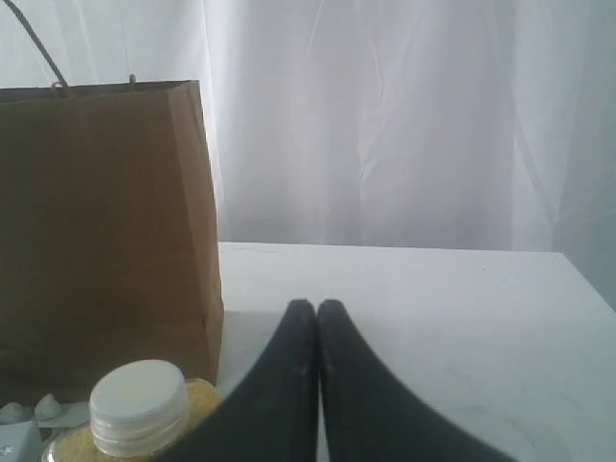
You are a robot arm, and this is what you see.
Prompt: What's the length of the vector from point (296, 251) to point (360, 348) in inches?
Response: 26.4

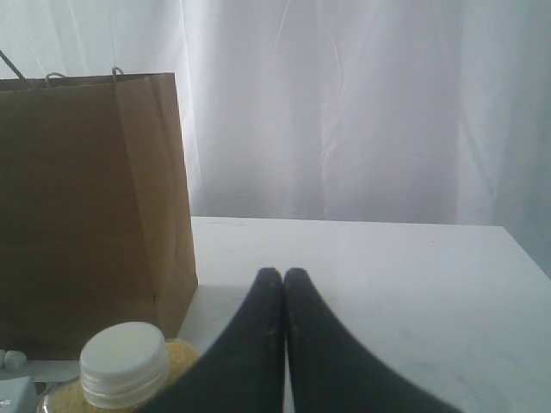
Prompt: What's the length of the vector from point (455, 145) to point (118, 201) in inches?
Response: 24.0

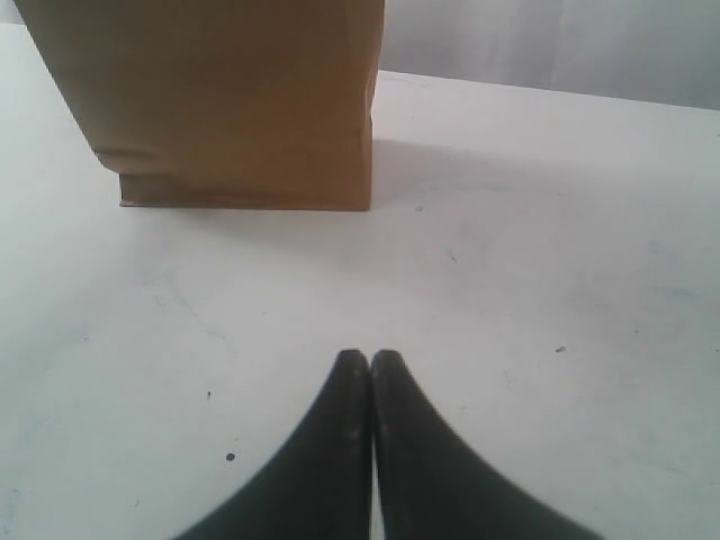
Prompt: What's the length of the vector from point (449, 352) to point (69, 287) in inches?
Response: 10.5

